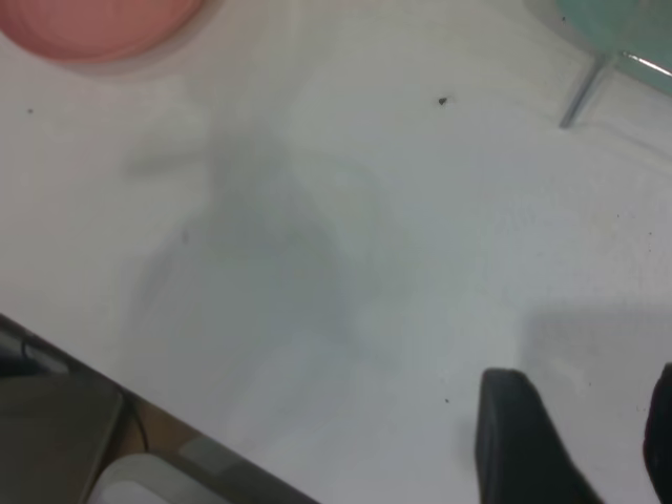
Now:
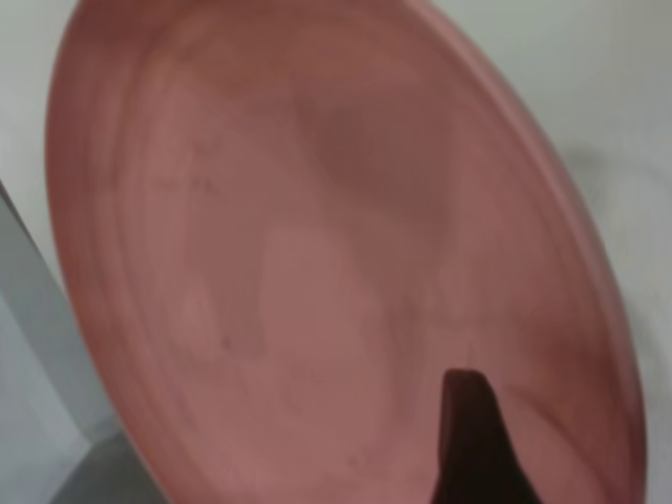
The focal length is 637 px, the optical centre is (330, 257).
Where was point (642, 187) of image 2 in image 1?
[308, 18]
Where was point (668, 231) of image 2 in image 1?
[331, 43]
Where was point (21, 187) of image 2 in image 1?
out of view
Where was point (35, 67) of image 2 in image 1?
out of view
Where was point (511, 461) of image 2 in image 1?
on the gripper
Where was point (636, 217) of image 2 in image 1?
[310, 40]
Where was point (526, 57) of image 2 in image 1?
out of view
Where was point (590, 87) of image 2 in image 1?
out of view
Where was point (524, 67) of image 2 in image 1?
out of view
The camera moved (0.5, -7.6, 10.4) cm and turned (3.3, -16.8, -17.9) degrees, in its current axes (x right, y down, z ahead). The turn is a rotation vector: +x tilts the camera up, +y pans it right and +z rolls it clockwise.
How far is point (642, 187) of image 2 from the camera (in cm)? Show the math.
Match in image 1: (308, 18)
Lens distortion: small
Corrected for the turn = (308, 18) rotated by (-3.3, 16.8, 17.9) degrees = (567, 82)
Disparity in y = 82 - 187 = -105 px
Pixels from centre = 82 - 257 = -175 px
Depth = (focal length × move down - pixels from centre × move ahead) / disparity = (637 × (-7.6) - (-175) × 10.4) / (-105) = (-4841.2 - (-1820)) / (-105) = -3021.2 / (-105) = 28.8 cm
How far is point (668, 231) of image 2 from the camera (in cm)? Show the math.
Match in image 1: (331, 43)
Lens distortion: small
Corrected for the turn = (331, 43) rotated by (-3.3, 16.8, 17.9) degrees = (583, 112)
Disparity in y = 112 - 231 = -119 px
Pixels from centre = 112 - 257 = -145 px
Depth = (focal length × move down - pixels from centre × move ahead) / disparity = (637 × (-7.6) - (-145) × 10.4) / (-119) = (-4841.2 - (-1508)) / (-119) = -3333.2 / (-119) = 28.0 cm
